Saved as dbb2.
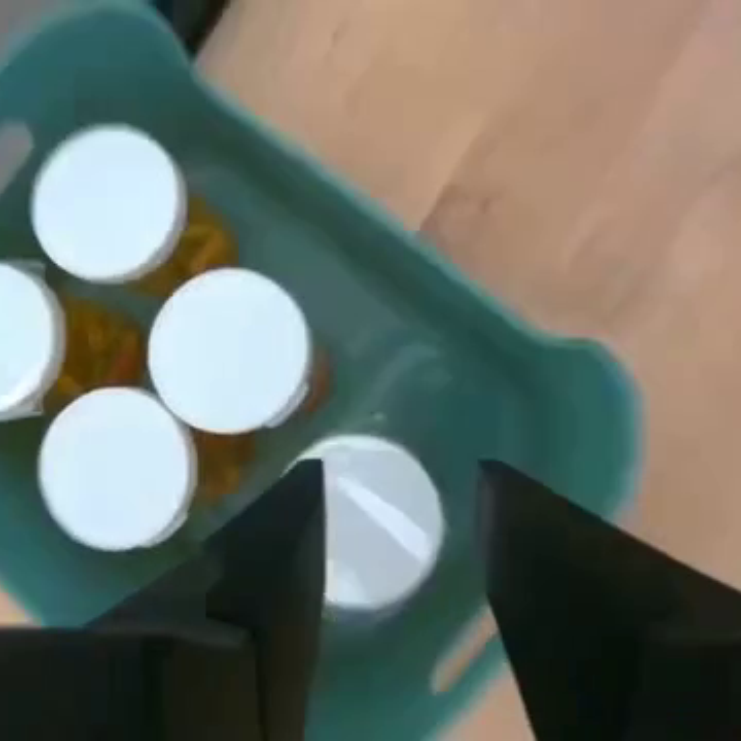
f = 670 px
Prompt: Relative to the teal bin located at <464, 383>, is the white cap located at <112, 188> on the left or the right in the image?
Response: Left.

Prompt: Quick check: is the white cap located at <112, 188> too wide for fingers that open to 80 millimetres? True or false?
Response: False.

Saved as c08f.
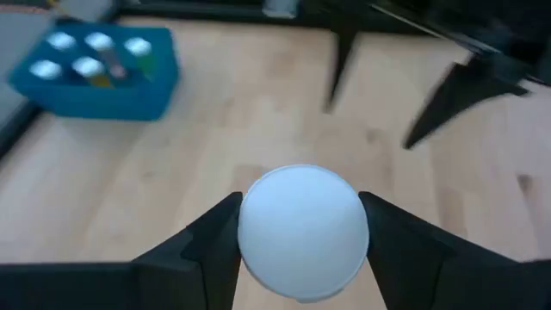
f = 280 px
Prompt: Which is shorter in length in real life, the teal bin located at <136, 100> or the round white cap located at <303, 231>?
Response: The round white cap.

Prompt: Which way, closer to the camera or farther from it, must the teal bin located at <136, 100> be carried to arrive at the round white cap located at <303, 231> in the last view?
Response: Closer.

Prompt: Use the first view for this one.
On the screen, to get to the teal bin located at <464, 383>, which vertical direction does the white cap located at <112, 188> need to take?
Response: Down.

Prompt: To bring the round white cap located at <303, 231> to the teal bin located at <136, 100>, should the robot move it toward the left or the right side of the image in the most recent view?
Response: Left.

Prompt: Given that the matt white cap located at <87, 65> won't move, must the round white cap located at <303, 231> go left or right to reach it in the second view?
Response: Left.

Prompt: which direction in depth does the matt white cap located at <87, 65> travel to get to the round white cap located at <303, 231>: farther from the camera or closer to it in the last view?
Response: Closer.

